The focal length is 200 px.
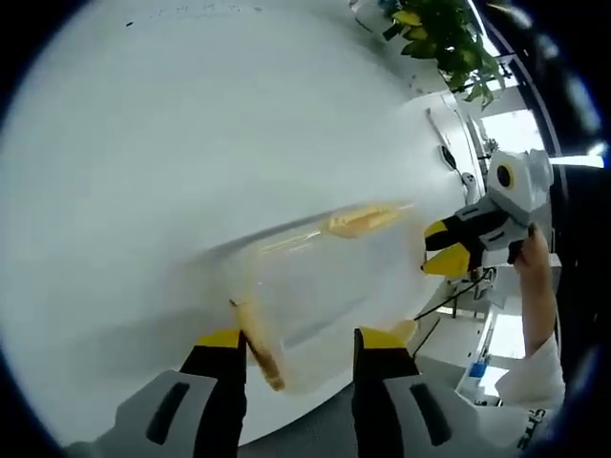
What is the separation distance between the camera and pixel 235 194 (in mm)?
160

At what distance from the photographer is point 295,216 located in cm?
18.9

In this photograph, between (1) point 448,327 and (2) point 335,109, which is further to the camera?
(1) point 448,327

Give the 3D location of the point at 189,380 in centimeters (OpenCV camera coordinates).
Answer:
(-4.0, 5.1, 4.9)

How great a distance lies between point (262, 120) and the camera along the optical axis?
0.569 ft

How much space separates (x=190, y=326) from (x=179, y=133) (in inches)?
6.44

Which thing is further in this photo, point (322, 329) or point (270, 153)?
point (322, 329)

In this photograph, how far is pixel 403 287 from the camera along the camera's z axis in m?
0.28

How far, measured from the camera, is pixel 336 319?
209 millimetres

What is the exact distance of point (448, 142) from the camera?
19.03 inches

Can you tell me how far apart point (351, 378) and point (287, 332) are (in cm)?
14.1

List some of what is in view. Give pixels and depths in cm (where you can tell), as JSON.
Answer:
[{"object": "clear plastic container", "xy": [315, 286]}, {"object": "white table", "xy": [191, 143], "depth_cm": 14.0}, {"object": "potted plant", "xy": [441, 33]}]

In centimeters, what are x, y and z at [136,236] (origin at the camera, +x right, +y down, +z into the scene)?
(-12.8, 0.0, 11.7)

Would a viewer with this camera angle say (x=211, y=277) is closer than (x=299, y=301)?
Yes

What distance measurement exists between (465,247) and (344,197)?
0.460 feet

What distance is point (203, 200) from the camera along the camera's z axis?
147 millimetres

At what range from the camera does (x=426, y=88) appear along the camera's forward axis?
33.0 centimetres

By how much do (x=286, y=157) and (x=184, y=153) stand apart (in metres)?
0.10
